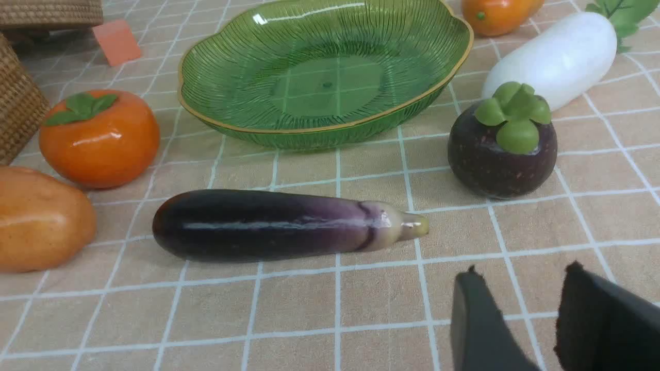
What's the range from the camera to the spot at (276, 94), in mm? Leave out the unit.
431
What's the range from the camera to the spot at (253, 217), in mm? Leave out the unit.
271
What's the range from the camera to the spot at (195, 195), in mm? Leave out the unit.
286
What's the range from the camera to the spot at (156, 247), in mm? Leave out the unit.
310
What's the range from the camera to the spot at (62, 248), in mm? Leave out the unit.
291
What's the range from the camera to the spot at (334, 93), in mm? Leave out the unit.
418
